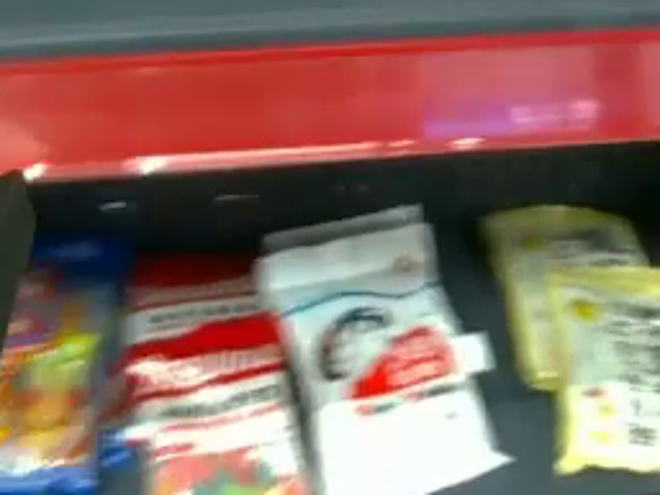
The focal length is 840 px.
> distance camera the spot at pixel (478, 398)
667mm
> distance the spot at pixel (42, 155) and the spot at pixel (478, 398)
467mm
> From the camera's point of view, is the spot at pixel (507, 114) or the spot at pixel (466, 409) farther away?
the spot at pixel (466, 409)
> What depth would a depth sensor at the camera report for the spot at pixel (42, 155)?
279mm
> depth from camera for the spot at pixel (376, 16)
291mm
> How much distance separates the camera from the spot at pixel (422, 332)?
652mm
